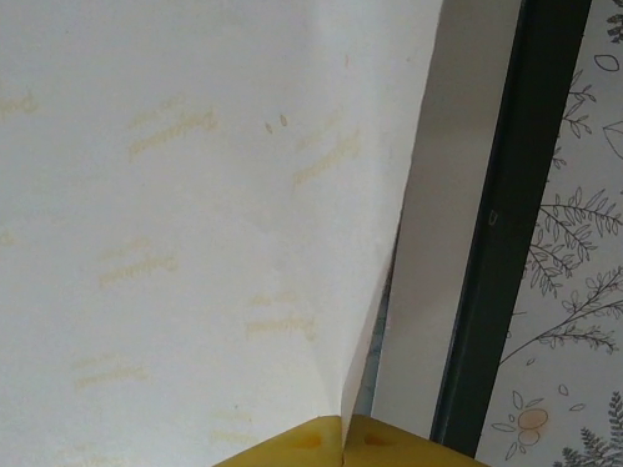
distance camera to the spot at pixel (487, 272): 162 mm.
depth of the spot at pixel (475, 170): 162 mm.
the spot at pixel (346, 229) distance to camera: 162 mm.
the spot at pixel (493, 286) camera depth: 163 mm.
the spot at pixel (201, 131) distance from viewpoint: 162 mm.
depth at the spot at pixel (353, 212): 160 mm.
